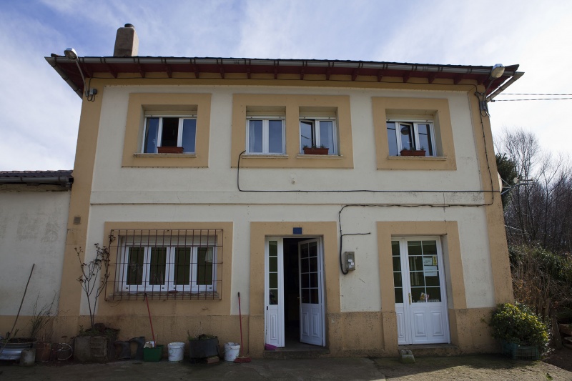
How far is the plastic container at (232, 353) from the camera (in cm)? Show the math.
Endpoints: (232, 342), (232, 362)
Physical span ≈ 35.7 cm
Apparent span = 362 - 342 = 20 px
Focal length ≈ 370 px
Distance = focal length × physical span / apparent span = 370 × 35.7 / 20 = 660.5 cm
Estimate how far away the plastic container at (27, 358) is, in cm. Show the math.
Endpoints: (27, 348), (27, 366)
Physical span ≈ 29.8 cm
Apparent span = 366 - 348 = 18 px
Distance = focal length × physical span / apparent span = 370 × 29.8 / 18 = 612.6 cm
